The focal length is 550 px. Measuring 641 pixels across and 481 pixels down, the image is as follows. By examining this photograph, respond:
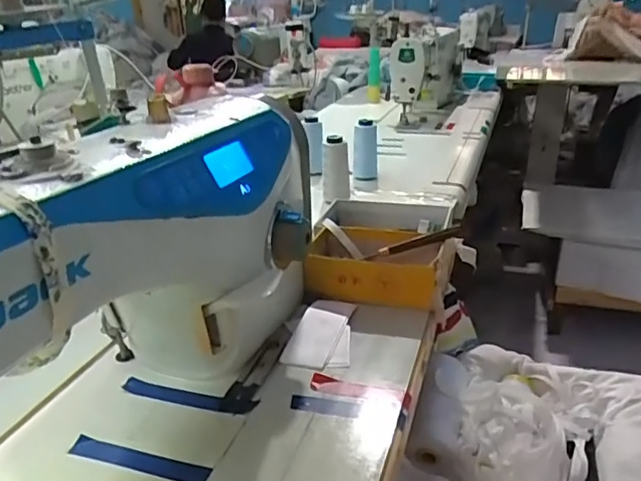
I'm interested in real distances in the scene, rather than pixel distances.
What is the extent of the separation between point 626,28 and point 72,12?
6.418ft

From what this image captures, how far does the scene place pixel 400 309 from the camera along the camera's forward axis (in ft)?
1.89

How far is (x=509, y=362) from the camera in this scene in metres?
0.84

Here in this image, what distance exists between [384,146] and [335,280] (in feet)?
2.62

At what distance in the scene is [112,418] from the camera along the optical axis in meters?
0.45

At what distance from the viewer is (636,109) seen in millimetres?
2284

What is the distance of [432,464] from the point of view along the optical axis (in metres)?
0.69

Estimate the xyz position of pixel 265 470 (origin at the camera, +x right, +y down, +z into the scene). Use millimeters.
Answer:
(-39, 164, 393)

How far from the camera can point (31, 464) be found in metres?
0.41

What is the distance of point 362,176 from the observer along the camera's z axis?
1045mm

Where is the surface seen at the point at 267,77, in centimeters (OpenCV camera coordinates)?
(-21.4, -66.6, 226.4)

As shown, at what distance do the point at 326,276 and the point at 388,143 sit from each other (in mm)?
804

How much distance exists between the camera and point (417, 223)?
74.3cm

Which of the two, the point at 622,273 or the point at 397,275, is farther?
the point at 622,273

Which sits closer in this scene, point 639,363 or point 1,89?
point 1,89

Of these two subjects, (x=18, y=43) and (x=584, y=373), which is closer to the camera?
(x=18, y=43)

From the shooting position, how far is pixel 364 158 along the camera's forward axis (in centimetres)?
103.8

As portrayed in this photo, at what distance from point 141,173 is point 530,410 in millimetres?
588

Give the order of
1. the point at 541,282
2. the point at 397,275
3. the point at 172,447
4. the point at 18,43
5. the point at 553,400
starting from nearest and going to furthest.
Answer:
1. the point at 172,447
2. the point at 397,275
3. the point at 18,43
4. the point at 553,400
5. the point at 541,282

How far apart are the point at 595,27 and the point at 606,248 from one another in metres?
0.77

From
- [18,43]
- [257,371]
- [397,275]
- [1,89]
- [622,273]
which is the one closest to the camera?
[257,371]

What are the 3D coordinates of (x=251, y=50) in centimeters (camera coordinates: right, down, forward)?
(-29.8, -82.0, 240.5)

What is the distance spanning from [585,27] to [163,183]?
1.93 metres
